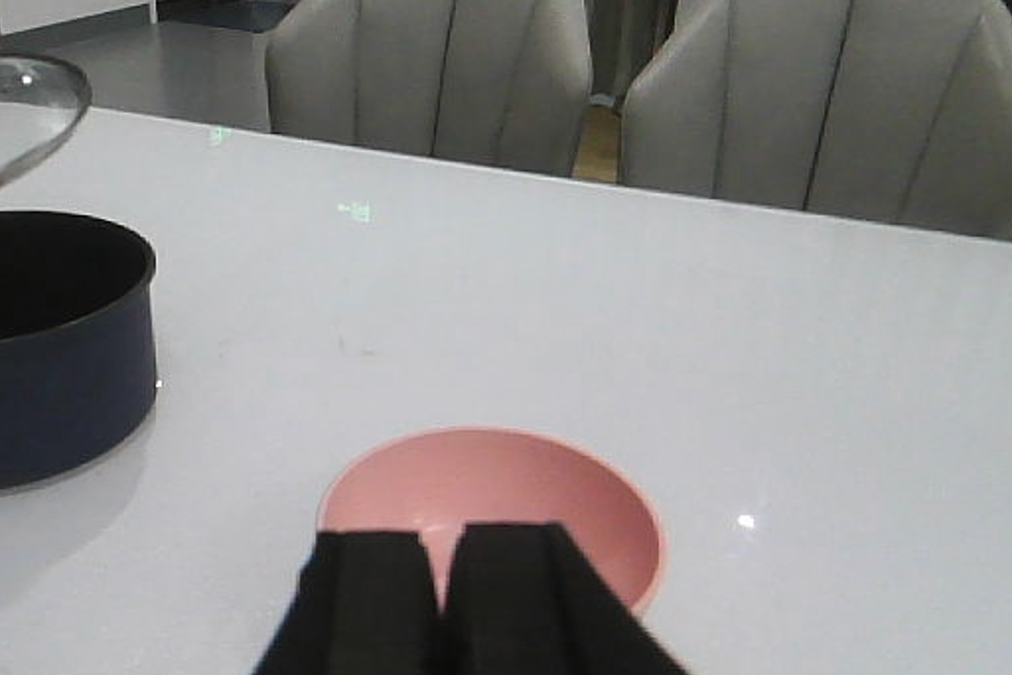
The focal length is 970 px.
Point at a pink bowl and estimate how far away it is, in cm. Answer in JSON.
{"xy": [438, 480], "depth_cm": 43.1}
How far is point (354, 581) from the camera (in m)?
0.095
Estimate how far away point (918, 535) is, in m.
0.472
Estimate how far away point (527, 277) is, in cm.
72.6
